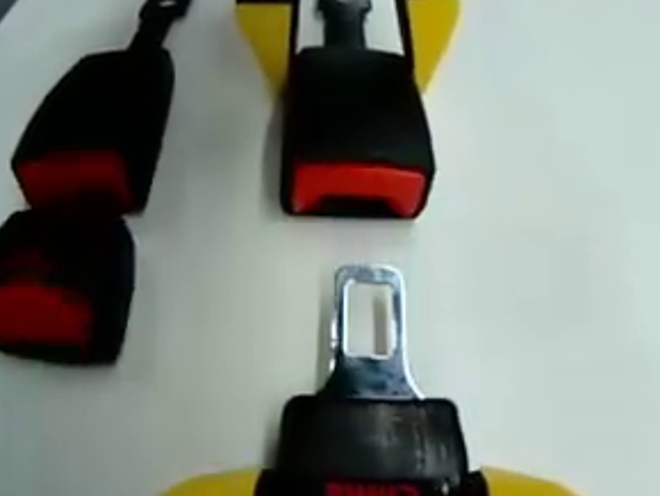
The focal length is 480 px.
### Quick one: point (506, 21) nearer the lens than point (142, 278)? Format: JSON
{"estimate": false}

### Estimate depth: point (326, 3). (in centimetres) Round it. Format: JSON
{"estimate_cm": 23}

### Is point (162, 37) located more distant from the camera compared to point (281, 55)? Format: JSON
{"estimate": true}

